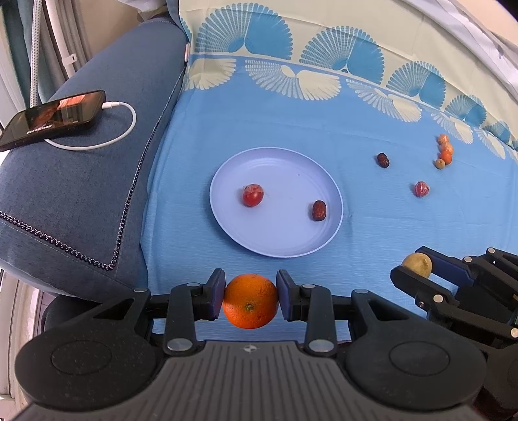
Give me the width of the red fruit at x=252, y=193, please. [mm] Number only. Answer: 30
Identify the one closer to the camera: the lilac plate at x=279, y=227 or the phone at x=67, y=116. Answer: phone
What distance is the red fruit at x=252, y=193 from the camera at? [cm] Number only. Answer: 35.0
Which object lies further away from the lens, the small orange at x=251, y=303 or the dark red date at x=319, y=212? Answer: dark red date
